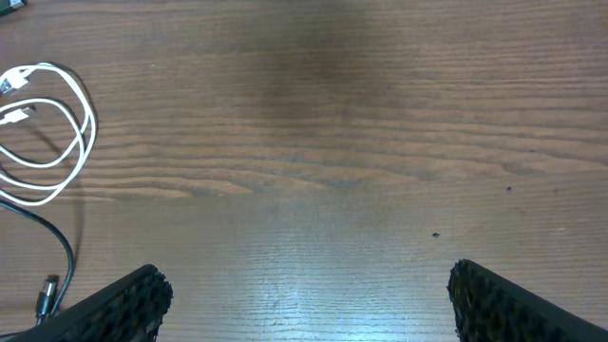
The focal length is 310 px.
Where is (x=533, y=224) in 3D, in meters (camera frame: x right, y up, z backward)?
(0.212, -0.050, -0.285)

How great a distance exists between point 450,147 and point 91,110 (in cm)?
35.8

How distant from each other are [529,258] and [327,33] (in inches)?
11.34

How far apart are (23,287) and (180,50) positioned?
283 millimetres

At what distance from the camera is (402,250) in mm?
289

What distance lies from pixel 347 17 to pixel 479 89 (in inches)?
5.79

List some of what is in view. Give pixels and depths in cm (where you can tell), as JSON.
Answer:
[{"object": "white cable", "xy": [82, 143]}, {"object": "plug", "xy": [47, 296], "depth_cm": 29.6}]

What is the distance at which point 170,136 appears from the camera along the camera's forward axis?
0.31 metres

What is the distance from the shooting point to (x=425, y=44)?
11.85 inches

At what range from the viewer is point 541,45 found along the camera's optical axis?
296 millimetres

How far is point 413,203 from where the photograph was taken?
29.2 centimetres

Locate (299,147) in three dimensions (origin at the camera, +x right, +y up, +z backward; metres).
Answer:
(-0.006, 0.023, -0.300)

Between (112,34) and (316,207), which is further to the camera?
(112,34)

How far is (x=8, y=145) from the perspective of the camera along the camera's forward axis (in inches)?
12.34

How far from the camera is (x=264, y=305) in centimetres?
29.2

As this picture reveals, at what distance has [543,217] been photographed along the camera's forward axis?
0.28 meters
